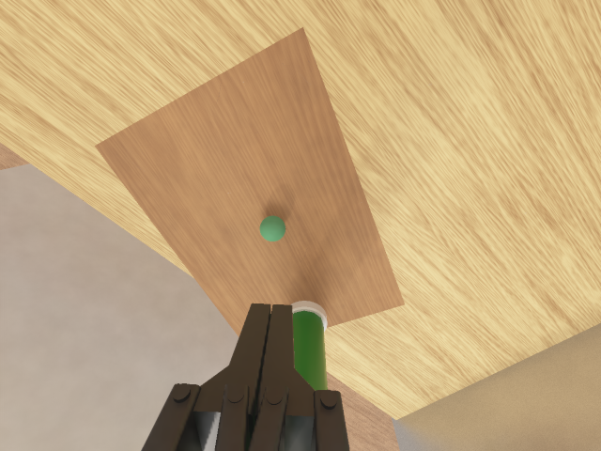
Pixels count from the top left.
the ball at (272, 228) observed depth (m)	0.41
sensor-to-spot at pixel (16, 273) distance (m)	0.57
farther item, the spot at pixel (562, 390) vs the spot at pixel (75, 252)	spot at pixel (75, 252)
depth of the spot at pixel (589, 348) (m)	0.50
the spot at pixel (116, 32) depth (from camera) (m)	0.34
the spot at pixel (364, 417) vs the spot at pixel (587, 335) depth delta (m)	1.54
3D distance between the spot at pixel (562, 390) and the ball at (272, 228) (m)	0.63
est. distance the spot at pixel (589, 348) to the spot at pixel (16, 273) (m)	1.19
